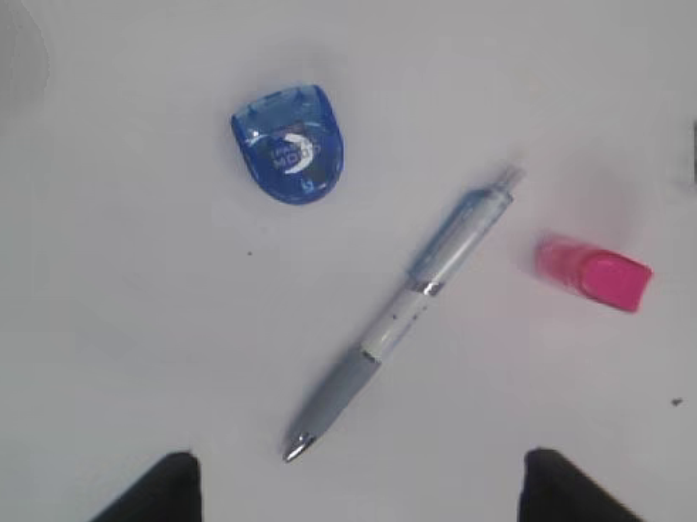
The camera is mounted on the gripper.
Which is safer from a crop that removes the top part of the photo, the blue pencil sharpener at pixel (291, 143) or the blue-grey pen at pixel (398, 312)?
The blue-grey pen
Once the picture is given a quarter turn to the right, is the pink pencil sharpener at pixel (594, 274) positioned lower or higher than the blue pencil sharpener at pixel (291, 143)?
Lower
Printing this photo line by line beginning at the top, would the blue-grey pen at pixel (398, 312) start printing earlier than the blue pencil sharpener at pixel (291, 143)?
No
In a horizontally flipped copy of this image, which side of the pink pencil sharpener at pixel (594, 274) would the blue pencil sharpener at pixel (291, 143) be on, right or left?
Right
